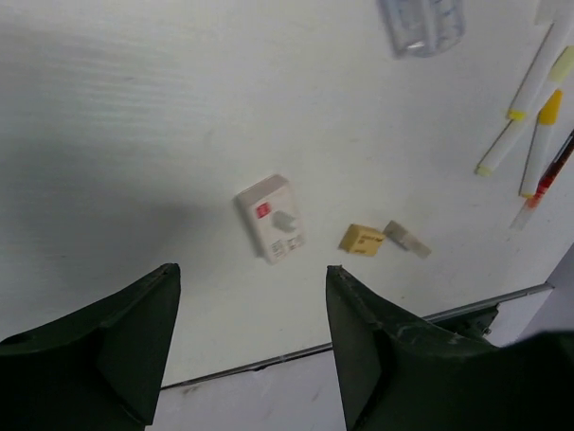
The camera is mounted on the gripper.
How much left-right adjustment before the fingers are lined up with the white eraser at pixel (x=268, y=206)? I need it in mm. Roughly is fine. Count right as positive. 7
How far ahead of your fingertips is the white eraser at pixel (x=268, y=206), counting only the way the gripper faces? I need it in mm. Roughly is fine. 73
